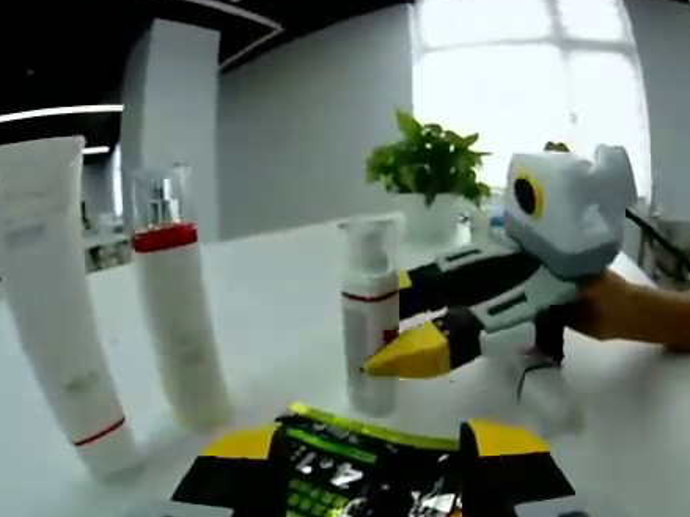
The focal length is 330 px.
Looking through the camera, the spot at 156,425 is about 18.9 centimetres away.
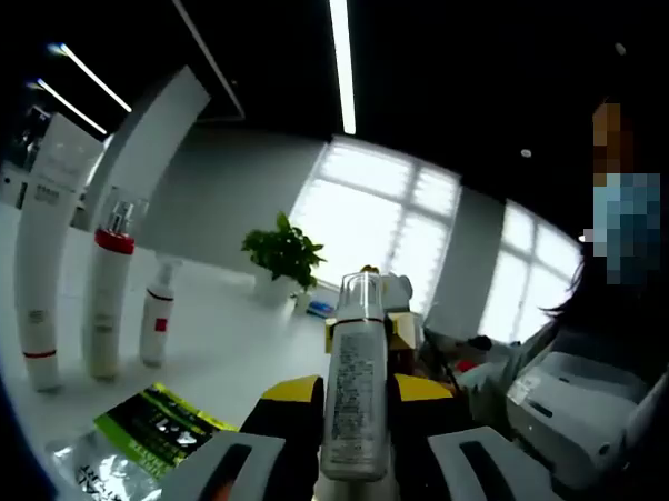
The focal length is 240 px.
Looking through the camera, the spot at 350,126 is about 240.3 centimetres away.
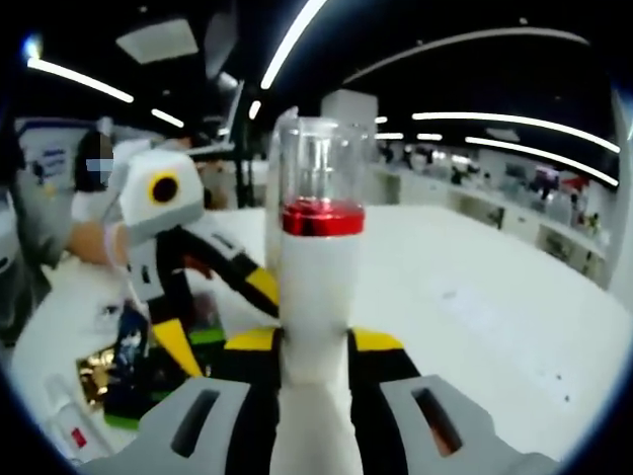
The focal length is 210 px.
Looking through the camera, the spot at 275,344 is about 8.8 centimetres away.
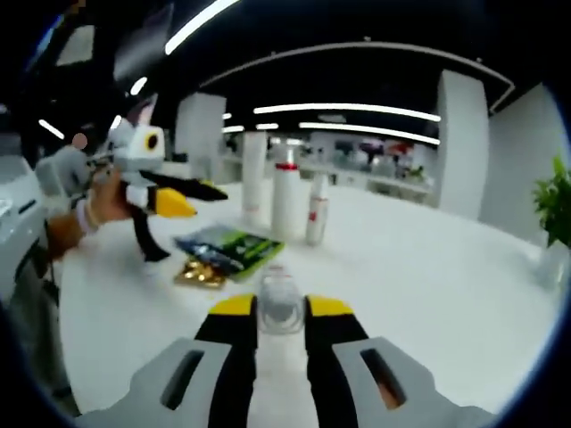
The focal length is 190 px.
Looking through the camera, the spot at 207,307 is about 16.6 centimetres away.
